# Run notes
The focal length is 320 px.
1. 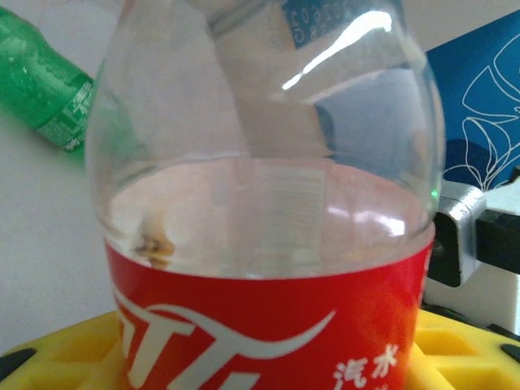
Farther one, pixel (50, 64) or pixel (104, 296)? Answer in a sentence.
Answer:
That would be pixel (104, 296).
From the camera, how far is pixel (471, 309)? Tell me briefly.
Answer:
18.6 centimetres.
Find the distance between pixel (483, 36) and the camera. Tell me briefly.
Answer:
49.0 centimetres from the camera.
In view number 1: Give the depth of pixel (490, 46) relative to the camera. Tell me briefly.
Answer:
Estimated at 48.8 centimetres.
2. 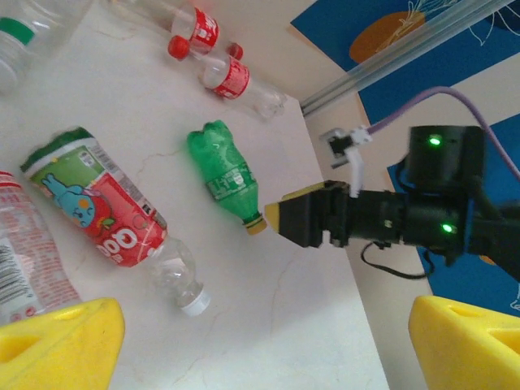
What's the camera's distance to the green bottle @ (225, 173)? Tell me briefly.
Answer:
About 41.5 centimetres.
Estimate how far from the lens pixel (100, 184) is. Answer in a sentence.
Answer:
It's about 26.4 centimetres away.
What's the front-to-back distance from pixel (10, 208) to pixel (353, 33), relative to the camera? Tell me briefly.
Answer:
Approximately 43.4 centimetres.
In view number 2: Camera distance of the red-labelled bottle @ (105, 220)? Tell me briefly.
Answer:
Around 26.6 centimetres.
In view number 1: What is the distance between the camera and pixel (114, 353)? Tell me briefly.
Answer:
Approximately 6.3 centimetres.
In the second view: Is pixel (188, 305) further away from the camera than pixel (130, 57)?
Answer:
No
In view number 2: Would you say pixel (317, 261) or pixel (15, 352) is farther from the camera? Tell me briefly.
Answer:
Pixel (317, 261), by depth.
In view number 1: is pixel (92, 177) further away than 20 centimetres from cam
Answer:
Yes
